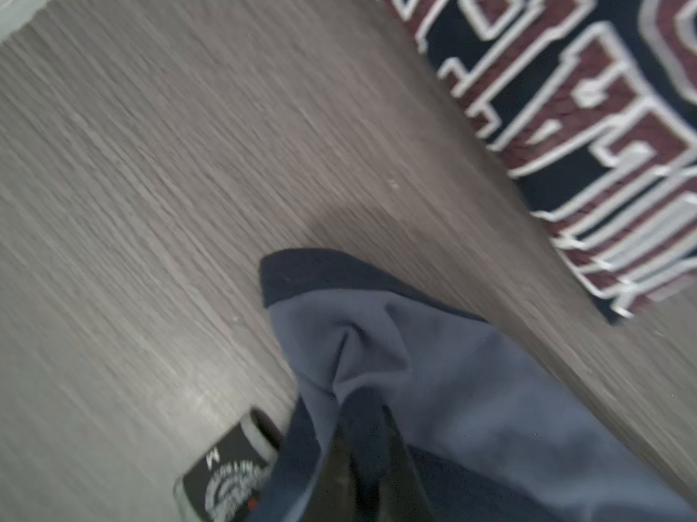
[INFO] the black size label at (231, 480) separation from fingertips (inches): 3
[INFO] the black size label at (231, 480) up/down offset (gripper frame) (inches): 2 down
